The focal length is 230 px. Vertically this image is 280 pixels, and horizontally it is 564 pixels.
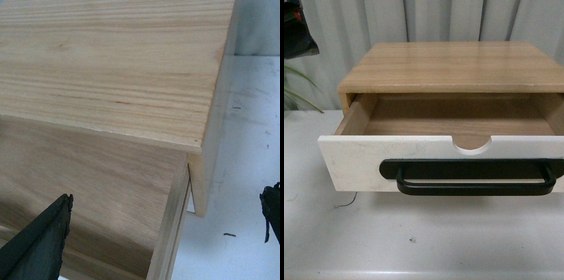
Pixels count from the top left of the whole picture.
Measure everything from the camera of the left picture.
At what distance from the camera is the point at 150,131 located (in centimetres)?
16.8

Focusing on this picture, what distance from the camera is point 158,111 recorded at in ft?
0.581

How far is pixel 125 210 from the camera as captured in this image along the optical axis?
0.886 ft

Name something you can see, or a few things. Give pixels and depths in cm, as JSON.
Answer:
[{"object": "cabinet", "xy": [102, 58], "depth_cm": 22.9}]

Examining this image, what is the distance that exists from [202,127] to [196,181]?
0.219 feet

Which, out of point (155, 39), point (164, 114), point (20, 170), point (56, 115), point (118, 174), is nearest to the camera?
point (164, 114)

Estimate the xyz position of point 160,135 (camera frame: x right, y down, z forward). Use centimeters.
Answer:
(1.5, -0.3, 16.4)

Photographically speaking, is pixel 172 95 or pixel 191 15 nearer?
pixel 172 95

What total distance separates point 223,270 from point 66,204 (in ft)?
0.913

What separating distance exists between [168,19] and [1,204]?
12.20 inches

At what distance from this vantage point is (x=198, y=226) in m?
0.327

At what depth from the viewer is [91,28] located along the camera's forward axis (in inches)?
10.44

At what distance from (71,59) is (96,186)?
0.488ft

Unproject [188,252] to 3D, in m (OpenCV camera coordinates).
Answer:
(0.065, 0.153, 0.313)

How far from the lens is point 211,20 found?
221mm

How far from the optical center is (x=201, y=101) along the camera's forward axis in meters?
0.172

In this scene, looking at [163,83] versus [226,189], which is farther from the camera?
[226,189]

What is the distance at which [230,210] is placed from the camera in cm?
32.9
